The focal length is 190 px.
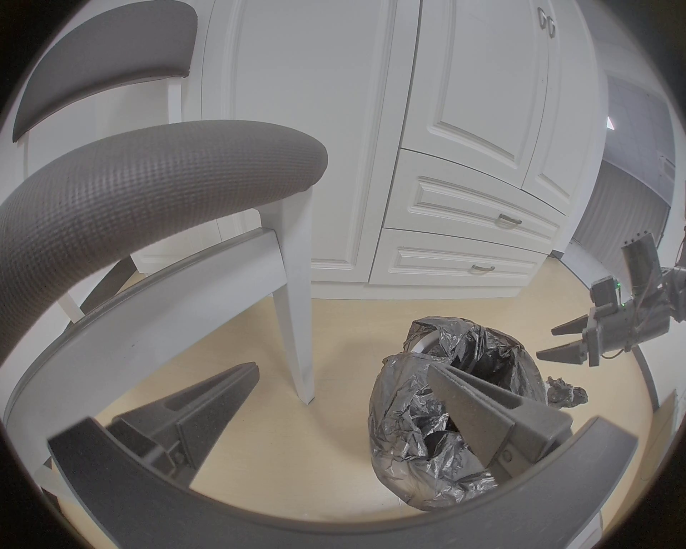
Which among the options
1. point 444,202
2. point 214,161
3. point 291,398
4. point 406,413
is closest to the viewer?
point 214,161

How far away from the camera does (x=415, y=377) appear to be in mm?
172

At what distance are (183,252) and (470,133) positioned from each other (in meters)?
0.78

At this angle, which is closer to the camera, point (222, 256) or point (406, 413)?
point (222, 256)

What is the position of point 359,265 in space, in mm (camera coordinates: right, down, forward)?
(49, -26, 504)

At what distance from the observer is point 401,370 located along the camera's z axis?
7.37 inches

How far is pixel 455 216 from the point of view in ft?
1.38

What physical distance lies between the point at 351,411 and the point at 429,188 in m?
0.52

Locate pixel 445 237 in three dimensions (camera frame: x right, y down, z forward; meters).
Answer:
(0.283, -0.104, 0.460)

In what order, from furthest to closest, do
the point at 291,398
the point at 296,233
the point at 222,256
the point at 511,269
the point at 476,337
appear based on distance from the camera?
the point at 511,269
the point at 291,398
the point at 476,337
the point at 296,233
the point at 222,256

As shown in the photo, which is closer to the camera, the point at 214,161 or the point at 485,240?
the point at 214,161

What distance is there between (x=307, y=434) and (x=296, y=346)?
0.872 ft

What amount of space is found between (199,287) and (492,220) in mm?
631

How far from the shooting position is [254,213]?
395 millimetres

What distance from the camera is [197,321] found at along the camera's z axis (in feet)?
0.25

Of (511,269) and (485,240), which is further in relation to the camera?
(511,269)

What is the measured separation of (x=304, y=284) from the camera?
0.479 feet

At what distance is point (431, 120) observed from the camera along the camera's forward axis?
28.1 cm

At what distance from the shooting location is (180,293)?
6.7 centimetres

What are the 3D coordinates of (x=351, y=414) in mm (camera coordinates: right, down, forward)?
(21, 296, 335)

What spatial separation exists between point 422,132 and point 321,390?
1.929 feet

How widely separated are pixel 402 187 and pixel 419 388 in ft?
1.23

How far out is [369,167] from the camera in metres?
0.34
